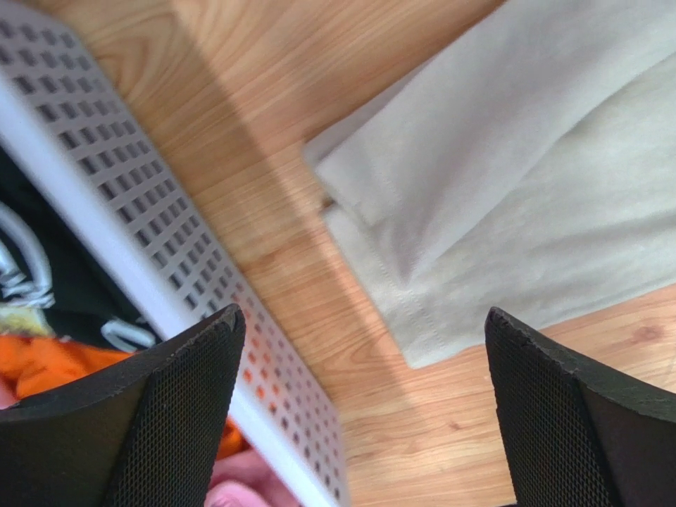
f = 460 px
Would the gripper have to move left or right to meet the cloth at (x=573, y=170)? right
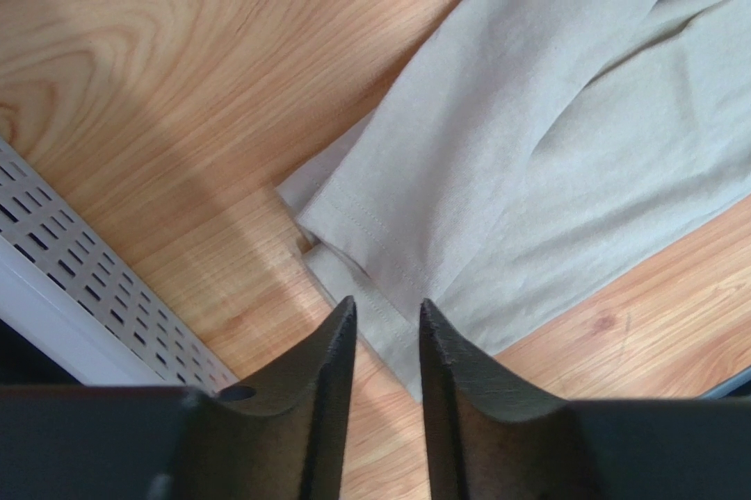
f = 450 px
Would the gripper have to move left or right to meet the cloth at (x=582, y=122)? right
